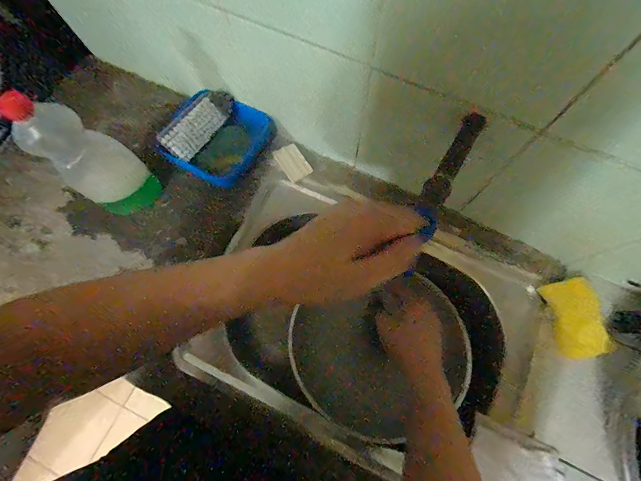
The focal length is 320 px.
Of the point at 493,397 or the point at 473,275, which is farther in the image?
the point at 473,275

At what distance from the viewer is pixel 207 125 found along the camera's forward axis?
20.93 inches

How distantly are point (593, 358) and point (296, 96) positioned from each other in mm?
613

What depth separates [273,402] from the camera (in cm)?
50.0

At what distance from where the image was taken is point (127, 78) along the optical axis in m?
0.57

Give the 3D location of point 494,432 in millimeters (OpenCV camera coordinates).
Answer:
(252, 277, 463)

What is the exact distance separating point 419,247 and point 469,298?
118mm

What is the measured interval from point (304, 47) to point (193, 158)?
0.25 m

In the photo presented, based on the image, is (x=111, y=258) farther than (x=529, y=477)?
Yes

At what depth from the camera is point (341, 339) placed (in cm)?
53.5

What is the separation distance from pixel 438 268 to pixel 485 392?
202mm

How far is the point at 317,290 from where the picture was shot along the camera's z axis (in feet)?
1.86

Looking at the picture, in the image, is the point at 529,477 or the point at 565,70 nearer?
the point at 529,477

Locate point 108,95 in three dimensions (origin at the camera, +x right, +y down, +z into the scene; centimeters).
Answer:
(-37.6, -25.7, 56.5)

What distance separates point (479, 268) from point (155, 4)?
67.3cm

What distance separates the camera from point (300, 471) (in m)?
0.44

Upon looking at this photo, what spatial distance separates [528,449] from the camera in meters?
0.45

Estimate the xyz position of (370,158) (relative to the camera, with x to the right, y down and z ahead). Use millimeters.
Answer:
(85, -141, 546)

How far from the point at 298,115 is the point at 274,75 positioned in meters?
0.08

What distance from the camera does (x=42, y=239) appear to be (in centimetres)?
53.5

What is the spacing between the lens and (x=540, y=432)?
454mm
